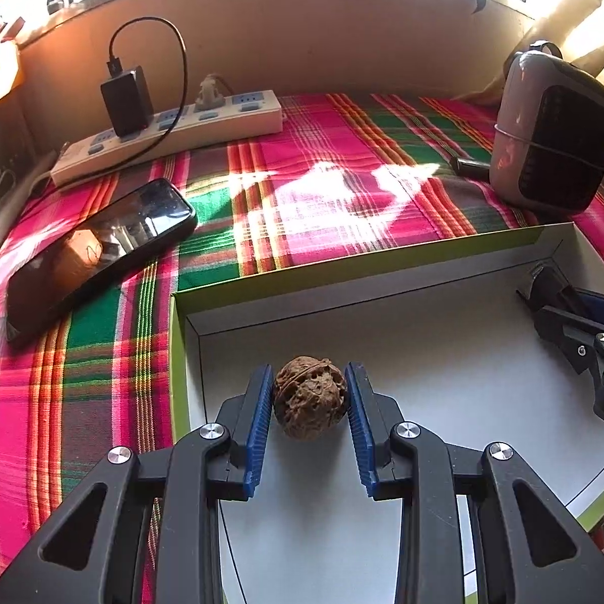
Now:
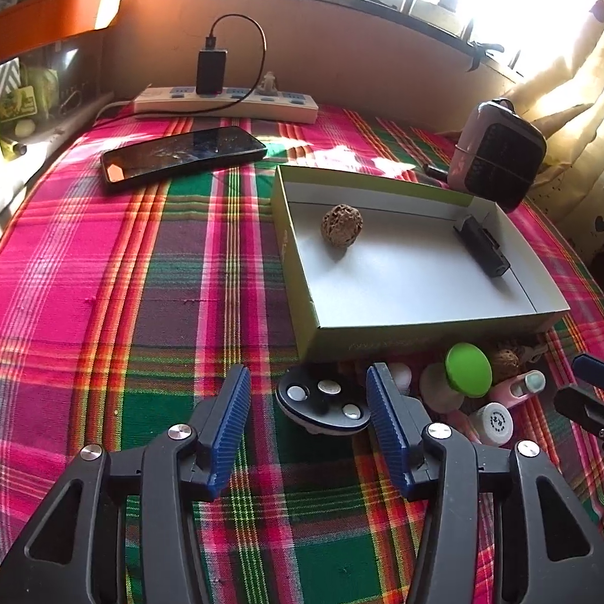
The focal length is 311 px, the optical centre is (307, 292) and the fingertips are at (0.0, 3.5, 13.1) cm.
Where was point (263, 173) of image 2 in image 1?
[190, 266]
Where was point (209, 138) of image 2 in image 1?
[119, 217]
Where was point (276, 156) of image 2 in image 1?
[215, 217]
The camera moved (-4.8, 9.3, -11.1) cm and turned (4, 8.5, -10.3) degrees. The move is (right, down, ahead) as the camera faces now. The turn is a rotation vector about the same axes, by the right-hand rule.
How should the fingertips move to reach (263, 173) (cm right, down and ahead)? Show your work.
Same point in image 1: (190, 266)
Lens distortion: small
Without the rotation = (190, 266) rotated by (-4, -8.5, 10.3) degrees = (140, 261)
Shift in x = 140 − 263 = -123 px
Pixels from centre = 140 − 307 = -167 px
Depth = (focal length × move right − pixels from centre × move ahead) / shift = (311 × (-4.8) − (-167) × (-11.1)) / (-123) = (-1492.8 − 1853.7) / (-123) = -3346.5 / (-123) = 27.2 cm
Right of the camera ≈ -4.1 cm
Down from the camera ≈ -11.0 cm
From the fingertips = (right, down, depth) − fingertips = (-4.1, -11.0, 27.2) − (0.0, 3.5, 13.1) = (-4.1, -14.5, 14.1) cm
Would the fingertips close on that exact spot? no
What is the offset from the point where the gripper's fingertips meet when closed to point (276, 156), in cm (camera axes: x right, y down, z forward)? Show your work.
Same point in image 1: (215, 217)
Lens distortion: small
Without the rotation = (215, 217) rotated by (-4, -8.5, 10.3) degrees = (178, 216)
Shift in x = 178 − 276 = -98 px
Pixels from centre = 178 − 307 = -129 px
Depth = (focal length × move right − pixels from centre × move ahead) / shift = (311 × (-4.8) − (-129) × (-11.1)) / (-98) = (-1492.8 − 1431.9) / (-98) = -2924.7 / (-98) = 29.8 cm
Right of the camera ≈ -3.2 cm
Down from the camera ≈ -14.1 cm
From the fingertips = (right, down, depth) − fingertips = (-3.2, -14.1, 29.8) − (0.0, 3.5, 13.1) = (-3.2, -17.6, 16.7) cm
Would the fingertips close on that exact spot? no
